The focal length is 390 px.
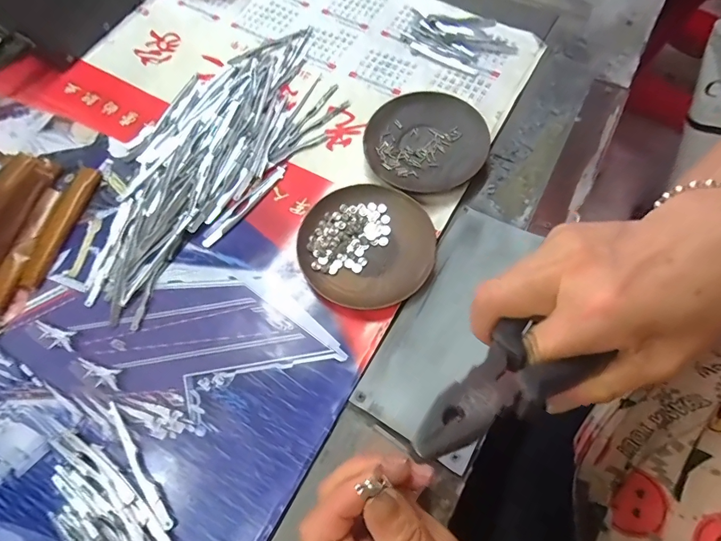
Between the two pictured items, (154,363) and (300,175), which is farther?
(300,175)

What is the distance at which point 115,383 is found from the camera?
1.037ft

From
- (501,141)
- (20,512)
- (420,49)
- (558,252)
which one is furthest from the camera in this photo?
(420,49)

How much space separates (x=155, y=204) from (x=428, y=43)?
1.106 feet

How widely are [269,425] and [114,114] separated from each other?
0.37 m

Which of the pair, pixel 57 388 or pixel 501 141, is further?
pixel 501 141

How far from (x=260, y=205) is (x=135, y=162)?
14.1 centimetres

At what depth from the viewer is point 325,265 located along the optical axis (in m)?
0.34

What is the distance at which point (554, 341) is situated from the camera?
7.25 inches

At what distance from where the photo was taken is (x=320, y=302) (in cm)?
33.3

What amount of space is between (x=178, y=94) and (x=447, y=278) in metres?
0.35

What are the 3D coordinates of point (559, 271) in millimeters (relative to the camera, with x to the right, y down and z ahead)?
(94, 1, 185)

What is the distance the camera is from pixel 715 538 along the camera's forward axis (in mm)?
228

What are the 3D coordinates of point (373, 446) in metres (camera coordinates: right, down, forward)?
(0.009, 0.129, 0.288)

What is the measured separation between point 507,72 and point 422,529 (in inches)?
16.95

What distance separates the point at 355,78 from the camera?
17.04 inches

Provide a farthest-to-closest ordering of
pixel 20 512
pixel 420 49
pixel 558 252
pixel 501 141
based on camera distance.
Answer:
pixel 420 49 > pixel 501 141 > pixel 20 512 > pixel 558 252

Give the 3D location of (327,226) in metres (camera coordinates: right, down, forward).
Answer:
(-0.029, -0.040, 0.349)

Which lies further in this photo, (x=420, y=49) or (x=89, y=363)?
(x=420, y=49)

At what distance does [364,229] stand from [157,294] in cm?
19.0

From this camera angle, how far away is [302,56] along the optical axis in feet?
1.46

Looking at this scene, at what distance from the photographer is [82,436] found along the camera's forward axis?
299mm

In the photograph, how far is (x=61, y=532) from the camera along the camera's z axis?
27.5cm
